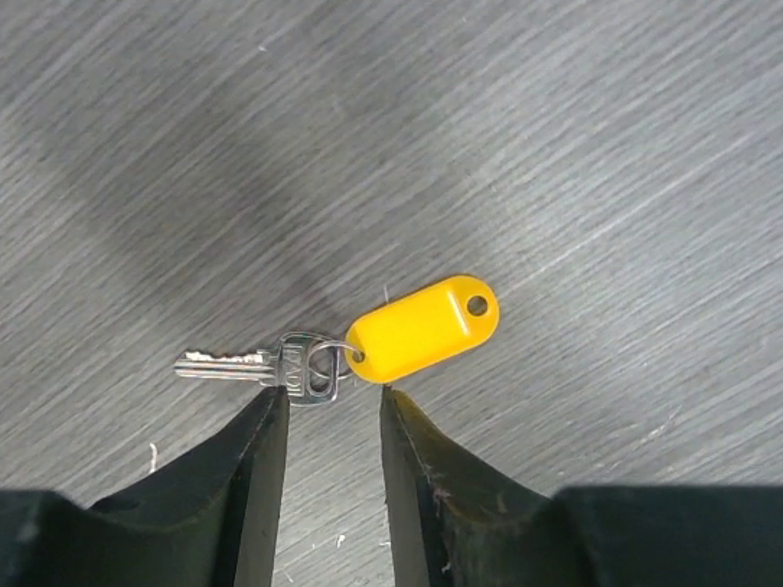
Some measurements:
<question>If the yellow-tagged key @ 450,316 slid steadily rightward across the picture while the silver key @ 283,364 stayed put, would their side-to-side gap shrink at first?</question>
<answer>no</answer>
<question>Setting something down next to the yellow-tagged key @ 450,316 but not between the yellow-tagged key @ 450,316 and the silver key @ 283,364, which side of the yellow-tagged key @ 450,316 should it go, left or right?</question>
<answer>right</answer>
